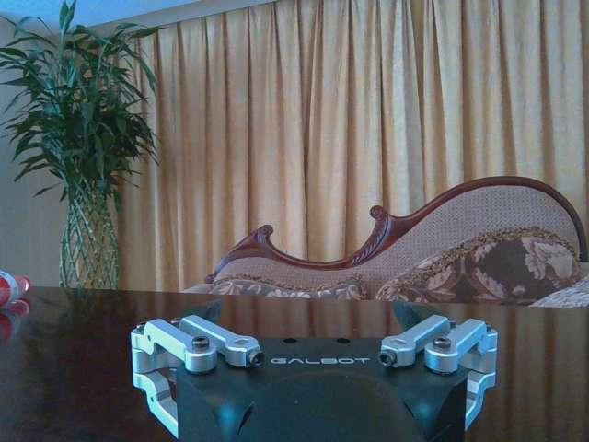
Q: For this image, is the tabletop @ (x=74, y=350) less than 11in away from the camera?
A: nope
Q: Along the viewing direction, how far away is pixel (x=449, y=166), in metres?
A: roughly 2.073m
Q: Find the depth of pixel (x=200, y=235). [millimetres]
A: roughly 2540mm
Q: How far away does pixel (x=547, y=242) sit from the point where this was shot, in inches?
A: roughly 49.2in
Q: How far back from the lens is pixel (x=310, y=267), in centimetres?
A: roughly 172.5cm
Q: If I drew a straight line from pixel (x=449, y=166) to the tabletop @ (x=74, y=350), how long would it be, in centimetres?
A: roughly 210.2cm
